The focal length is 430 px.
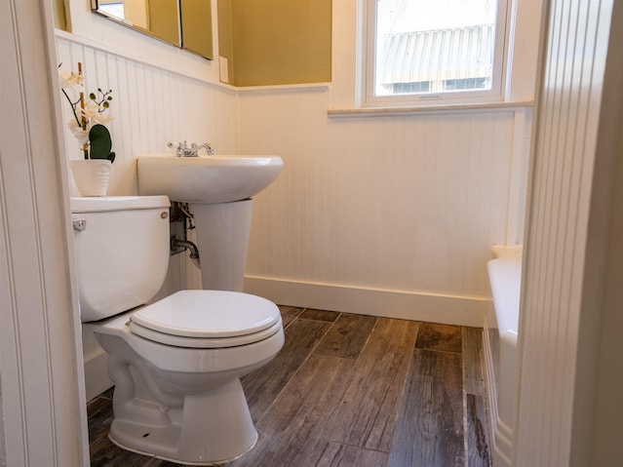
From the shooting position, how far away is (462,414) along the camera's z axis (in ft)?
4.53

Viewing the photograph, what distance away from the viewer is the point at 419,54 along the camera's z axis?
2103 mm

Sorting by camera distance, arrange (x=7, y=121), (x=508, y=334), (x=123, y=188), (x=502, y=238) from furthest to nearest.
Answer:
(x=502, y=238) > (x=123, y=188) > (x=508, y=334) > (x=7, y=121)

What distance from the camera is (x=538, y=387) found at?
48cm

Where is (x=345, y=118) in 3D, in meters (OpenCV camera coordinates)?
(0.17, -0.58, 2.14)

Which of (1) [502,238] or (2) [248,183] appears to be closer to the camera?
(2) [248,183]

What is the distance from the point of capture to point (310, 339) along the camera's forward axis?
1957mm

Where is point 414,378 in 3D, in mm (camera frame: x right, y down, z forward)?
(391, 549, 1608)

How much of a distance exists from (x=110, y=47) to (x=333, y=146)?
110 cm

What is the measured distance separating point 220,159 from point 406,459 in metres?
1.08

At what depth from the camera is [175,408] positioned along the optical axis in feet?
4.13

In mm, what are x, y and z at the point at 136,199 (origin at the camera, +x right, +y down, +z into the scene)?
(-532, -103, 1290)

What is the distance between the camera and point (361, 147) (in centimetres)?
214

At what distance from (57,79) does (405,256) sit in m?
1.81

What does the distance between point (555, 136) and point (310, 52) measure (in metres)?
1.93

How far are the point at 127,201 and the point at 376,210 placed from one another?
1.26m

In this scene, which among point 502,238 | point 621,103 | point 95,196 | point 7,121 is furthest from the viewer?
point 502,238

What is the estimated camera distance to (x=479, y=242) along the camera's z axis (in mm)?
2027

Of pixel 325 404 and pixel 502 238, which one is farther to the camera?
pixel 502 238

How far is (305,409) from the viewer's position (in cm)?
141

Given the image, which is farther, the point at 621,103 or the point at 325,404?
the point at 325,404

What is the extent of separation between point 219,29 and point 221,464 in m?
1.95

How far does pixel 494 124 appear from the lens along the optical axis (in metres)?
1.94
